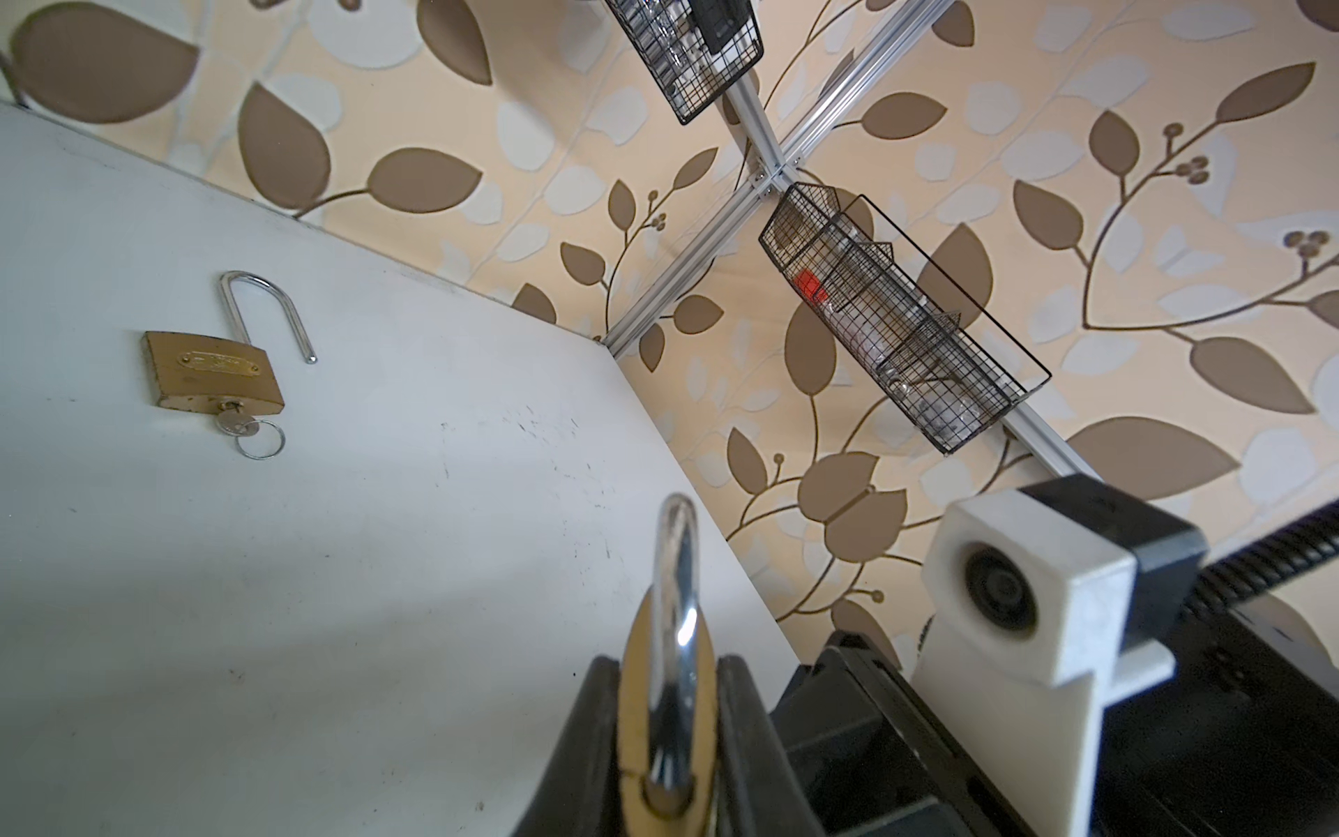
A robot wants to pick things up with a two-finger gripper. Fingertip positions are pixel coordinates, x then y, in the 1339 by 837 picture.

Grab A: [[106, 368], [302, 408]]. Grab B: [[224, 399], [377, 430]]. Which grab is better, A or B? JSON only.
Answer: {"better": "A", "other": "finger_hits_object"}

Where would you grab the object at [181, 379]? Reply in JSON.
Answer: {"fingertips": [[106, 368], [295, 389]]}

